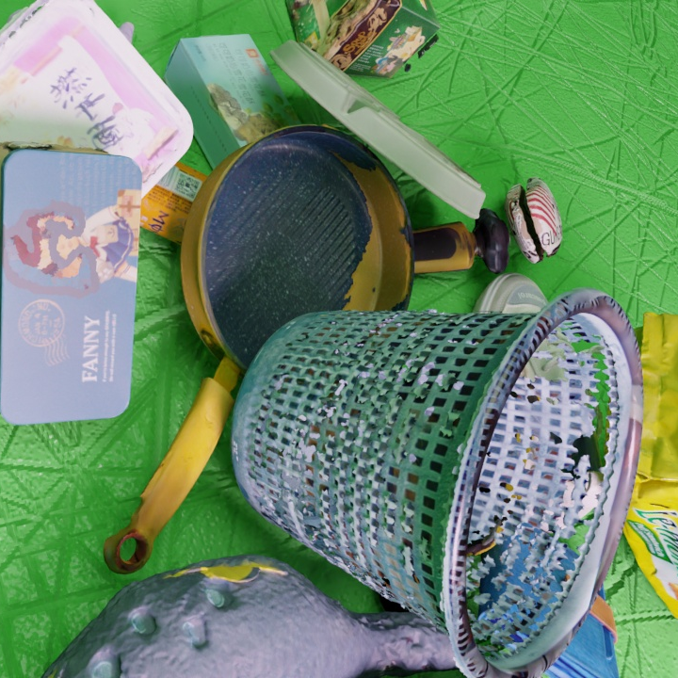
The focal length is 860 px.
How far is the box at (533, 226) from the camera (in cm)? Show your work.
Edge pixels: (520, 184), (550, 256)
Actual span across the line of sight ≈ 7.3 cm
Span in pixels = √((550 − 520)² + (256 − 184)²) = 78 px
Depth = focal length × actual span ÷ span in pixels = 860 × 7.3 ÷ 78 = 80.5 cm
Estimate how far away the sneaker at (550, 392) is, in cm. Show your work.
Edge pixels: (514, 273), (501, 531)
Actual span across the line of sight ≈ 21.5 cm
Span in pixels = √((514 − 501)² + (531 − 273)²) = 258 px
Depth = focal length × actual span ÷ span in pixels = 860 × 21.5 ÷ 258 = 71.7 cm
